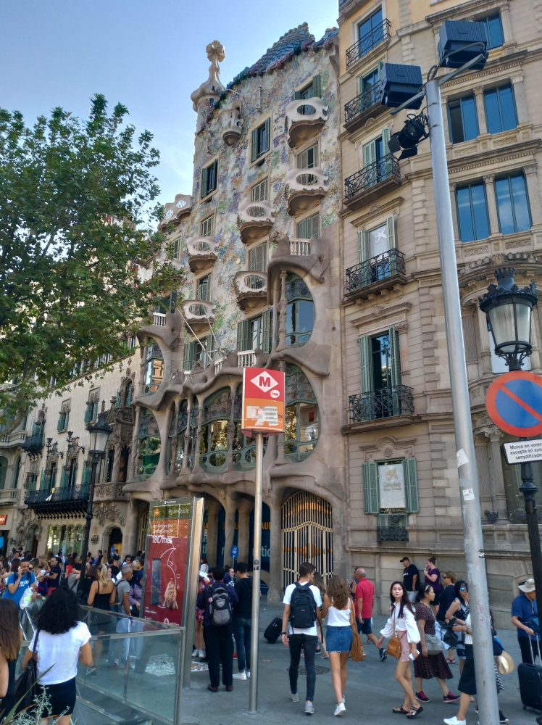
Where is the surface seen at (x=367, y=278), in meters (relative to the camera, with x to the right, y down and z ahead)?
(3.46, -3.02, 20.44)

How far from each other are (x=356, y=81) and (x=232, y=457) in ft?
53.2

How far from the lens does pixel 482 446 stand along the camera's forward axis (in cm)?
1661

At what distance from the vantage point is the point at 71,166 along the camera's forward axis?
50.3 feet

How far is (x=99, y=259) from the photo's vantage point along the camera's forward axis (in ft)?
52.5

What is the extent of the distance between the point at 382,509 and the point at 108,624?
1290 centimetres

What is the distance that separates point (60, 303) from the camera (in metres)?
15.4

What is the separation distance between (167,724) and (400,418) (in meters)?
12.7

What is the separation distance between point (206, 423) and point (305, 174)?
1151 centimetres

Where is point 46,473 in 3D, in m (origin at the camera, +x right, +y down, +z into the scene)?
(-16.48, 8.17, 42.03)

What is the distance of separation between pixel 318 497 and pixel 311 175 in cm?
1333

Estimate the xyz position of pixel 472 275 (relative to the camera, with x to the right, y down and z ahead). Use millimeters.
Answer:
(6074, -2616, 17281)

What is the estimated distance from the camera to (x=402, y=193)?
2014 centimetres

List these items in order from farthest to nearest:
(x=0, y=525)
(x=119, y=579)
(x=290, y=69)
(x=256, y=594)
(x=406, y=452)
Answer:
(x=0, y=525) > (x=290, y=69) > (x=406, y=452) > (x=119, y=579) > (x=256, y=594)

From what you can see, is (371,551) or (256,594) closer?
(256,594)

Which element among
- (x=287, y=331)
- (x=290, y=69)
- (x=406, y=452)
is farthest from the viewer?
(x=290, y=69)

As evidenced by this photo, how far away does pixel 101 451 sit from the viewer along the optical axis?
16.0 m

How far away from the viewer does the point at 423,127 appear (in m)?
8.70

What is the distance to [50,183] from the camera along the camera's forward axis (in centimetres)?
1523

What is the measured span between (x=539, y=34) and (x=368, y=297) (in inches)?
395

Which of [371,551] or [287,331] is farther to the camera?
[287,331]

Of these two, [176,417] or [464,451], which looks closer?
[464,451]

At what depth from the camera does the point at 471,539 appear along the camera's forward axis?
6.25 meters
